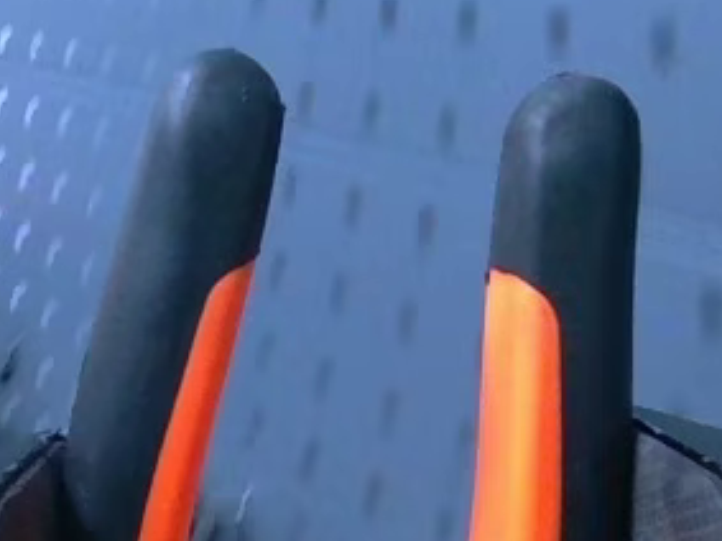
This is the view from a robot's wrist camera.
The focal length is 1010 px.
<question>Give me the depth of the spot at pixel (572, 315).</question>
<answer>9.6 cm</answer>
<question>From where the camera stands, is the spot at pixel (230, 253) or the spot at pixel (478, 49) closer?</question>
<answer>the spot at pixel (230, 253)</answer>
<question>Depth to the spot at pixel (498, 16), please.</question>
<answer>22.5 cm</answer>
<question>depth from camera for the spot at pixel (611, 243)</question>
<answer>9.9 cm</answer>
